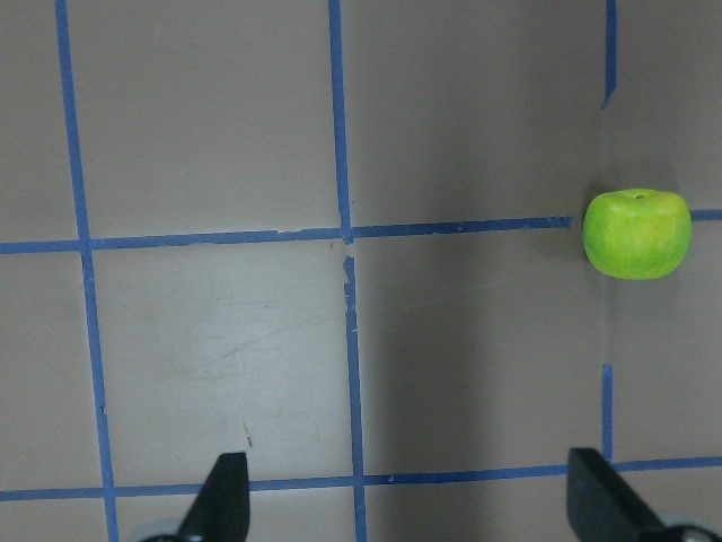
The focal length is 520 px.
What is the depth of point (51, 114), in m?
0.464
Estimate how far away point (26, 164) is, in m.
0.469
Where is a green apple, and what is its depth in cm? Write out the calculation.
Pixel: (637, 228)
Opposite edges: (636, 189), (636, 279)
Span in pixels = 279 - 189 = 90 px
Physical span ≈ 7.7 cm
Depth = focal length * physical span / span in pixels = 520 * 7.7 / 90 = 44.5 cm
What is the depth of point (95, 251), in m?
0.478
